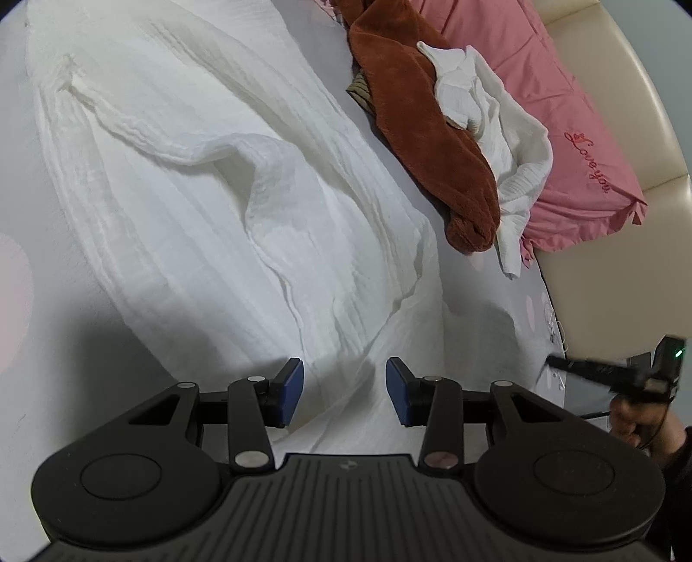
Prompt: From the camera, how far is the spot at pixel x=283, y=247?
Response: The camera is 0.189 m from the spot at pixel x=283, y=247.

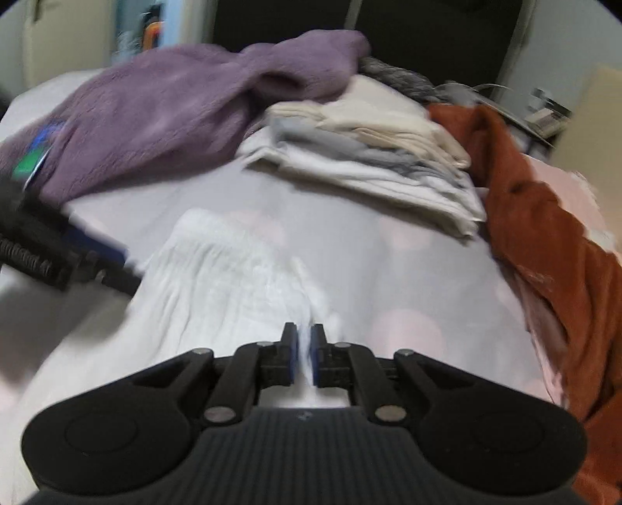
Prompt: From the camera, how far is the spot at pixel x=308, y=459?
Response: The camera is 0.043 m from the spot at pixel x=308, y=459.

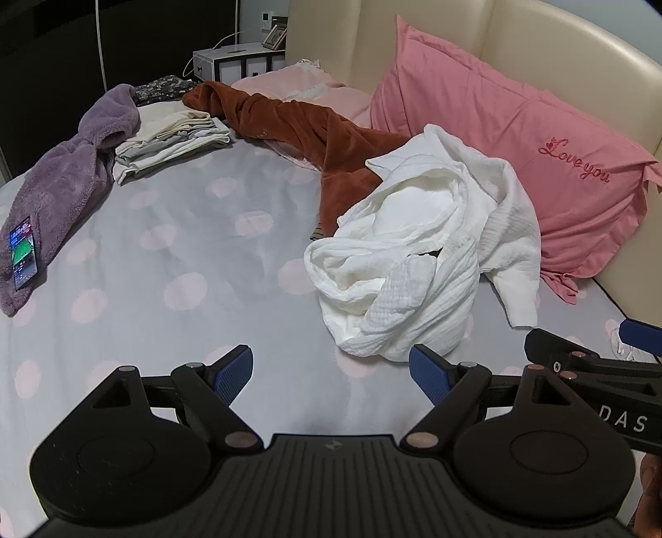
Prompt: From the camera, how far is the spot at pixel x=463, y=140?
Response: The camera is 0.585 m from the spot at pixel x=463, y=140.

